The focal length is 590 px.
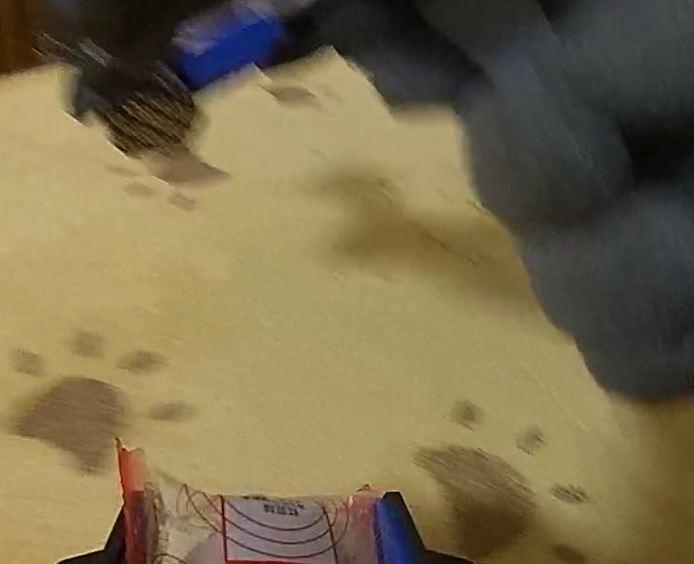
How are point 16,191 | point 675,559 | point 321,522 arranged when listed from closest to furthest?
point 321,522, point 675,559, point 16,191

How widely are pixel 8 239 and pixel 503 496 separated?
0.253 meters

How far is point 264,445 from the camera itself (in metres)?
0.192

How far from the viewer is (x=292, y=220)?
0.300m

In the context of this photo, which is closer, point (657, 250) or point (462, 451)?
point (657, 250)

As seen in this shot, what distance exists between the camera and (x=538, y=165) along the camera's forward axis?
0.089 metres

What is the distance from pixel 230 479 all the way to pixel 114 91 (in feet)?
0.409

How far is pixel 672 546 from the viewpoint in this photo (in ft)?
0.590

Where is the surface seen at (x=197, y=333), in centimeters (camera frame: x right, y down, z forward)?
(-5.9, 2.0, 22.8)

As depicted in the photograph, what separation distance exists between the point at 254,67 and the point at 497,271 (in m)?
0.163

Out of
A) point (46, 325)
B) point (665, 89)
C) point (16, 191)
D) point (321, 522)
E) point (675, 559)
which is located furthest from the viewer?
point (16, 191)

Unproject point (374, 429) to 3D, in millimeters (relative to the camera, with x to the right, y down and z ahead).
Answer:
(10, 51, 204)

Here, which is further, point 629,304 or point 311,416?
point 311,416

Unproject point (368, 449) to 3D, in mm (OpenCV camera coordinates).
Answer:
(8, 57, 197)

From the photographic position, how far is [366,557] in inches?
3.92

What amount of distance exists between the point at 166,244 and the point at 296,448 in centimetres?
12.7

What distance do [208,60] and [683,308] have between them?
15.5cm

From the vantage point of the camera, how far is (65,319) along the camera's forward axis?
0.224m

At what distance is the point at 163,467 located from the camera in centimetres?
17.9

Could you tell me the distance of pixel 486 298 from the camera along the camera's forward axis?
10.69 inches

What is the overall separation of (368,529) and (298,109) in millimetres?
357

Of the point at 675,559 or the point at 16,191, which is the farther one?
the point at 16,191

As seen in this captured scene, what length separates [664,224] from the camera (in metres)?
0.081
